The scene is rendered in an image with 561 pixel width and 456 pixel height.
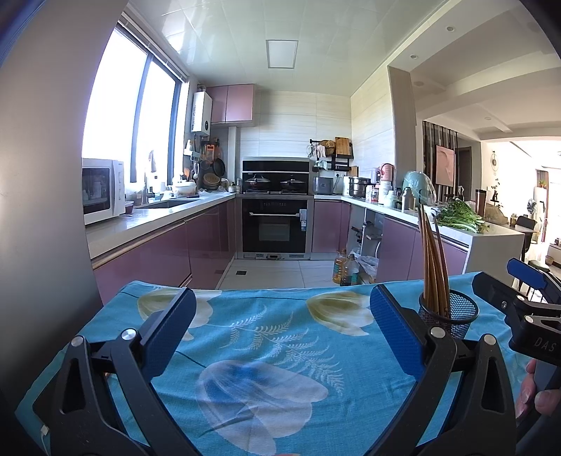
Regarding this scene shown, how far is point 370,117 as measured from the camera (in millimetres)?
2109

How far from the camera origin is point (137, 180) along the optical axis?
4.811 ft

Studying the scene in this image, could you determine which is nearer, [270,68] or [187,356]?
[187,356]

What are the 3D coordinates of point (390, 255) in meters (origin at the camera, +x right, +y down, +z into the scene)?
(0.714, 0.195, 1.308)

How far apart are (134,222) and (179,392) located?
682mm

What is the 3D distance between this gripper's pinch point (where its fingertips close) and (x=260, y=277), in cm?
202.2

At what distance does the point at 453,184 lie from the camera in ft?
9.609

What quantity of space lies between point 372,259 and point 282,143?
6.379 ft

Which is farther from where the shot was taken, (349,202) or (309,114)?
(309,114)

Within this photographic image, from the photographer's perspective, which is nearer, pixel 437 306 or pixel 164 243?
pixel 437 306

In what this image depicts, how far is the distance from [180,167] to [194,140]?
39.6 centimetres

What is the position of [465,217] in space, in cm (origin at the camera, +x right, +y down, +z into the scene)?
(80.3, -4.1, 69.5)

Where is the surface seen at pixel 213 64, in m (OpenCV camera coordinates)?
(-0.752, -1.758, 1.772)

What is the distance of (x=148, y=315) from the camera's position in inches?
11.67

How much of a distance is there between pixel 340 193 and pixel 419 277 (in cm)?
205.3

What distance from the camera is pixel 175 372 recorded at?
0.195 metres

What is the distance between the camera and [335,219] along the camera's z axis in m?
2.465

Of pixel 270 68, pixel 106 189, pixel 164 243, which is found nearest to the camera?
pixel 106 189

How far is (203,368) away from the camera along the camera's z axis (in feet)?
0.699

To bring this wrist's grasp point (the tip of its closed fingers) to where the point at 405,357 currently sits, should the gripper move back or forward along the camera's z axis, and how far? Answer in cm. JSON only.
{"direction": "back", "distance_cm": 6.4}

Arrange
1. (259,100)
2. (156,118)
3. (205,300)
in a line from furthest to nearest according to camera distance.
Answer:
(259,100) > (156,118) > (205,300)

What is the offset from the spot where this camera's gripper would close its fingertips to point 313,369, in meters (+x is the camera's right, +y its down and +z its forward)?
(0.038, 0.144, 0.095)

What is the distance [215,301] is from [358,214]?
183.5 centimetres

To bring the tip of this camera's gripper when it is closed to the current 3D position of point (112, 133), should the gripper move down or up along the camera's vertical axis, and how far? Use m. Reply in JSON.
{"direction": "up", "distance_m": 0.683}

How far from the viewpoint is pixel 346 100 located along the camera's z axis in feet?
8.794

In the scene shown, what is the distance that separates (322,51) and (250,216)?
1948mm

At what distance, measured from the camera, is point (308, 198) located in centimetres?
239.6
